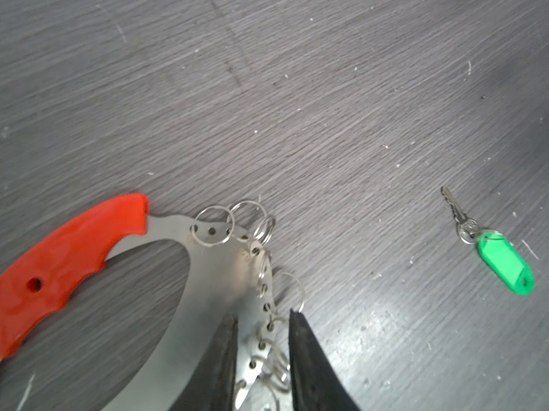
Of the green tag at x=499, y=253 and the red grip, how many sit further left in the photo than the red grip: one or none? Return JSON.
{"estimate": "none"}
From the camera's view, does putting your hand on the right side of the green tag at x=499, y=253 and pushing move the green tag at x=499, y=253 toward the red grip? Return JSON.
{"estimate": "yes"}
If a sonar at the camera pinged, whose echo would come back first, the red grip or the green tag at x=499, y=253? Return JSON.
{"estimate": "the red grip"}
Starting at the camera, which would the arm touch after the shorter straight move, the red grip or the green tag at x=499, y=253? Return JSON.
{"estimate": "the red grip"}
